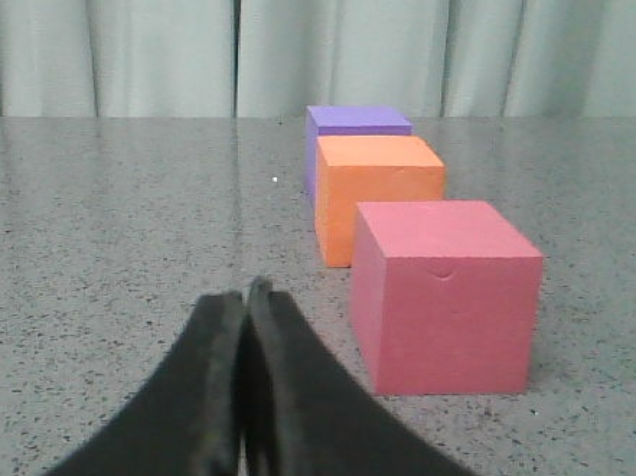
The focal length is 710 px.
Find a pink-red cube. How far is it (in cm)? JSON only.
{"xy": [446, 276], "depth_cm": 26.6}
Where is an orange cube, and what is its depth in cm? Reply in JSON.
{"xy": [359, 168], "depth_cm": 37.3}
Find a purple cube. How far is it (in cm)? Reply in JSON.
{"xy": [323, 120], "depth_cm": 46.6}
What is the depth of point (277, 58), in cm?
71.5
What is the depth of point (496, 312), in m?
0.269
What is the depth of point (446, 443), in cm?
25.4
